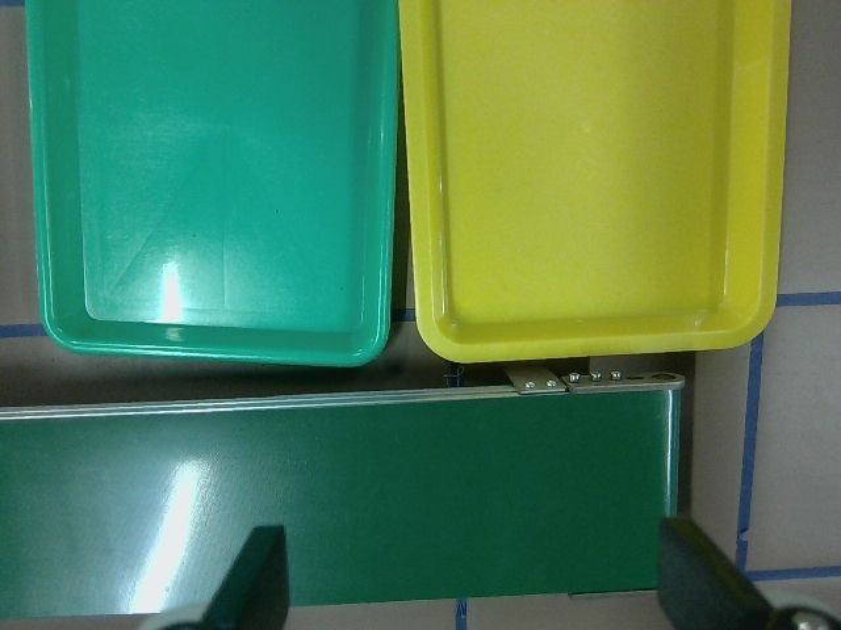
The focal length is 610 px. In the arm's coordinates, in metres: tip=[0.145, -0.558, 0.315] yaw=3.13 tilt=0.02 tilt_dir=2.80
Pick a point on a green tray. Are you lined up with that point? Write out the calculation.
Green tray: pixel (214, 137)
Going straight down, the gripper lands at: (434, 348)
Offset right in the image: about -0.156 m
Offset up in the image: about 0.156 m
Image right, in the arm's axes = (cos(yaw), sin(yaw)) = (cos(3.13), sin(3.13)) = (-1.000, 0.012)
Image up, in the arm's axes = (-sin(yaw), cos(yaw)) = (-0.012, -1.000)
Move = offset right * image right + offset up * image up = -0.156 * (-1.000, 0.012) + 0.156 * (-0.012, -1.000) = (0.154, -0.158) m
Target = tip + move = (0.145, -0.558) + (0.154, -0.158) = (0.299, -0.716) m
Distance to move = sqrt(0.154^2 + (-0.158)^2) = 0.221 m
Lined up (within 0.02 m)? 0.221 >= 0.02, so no
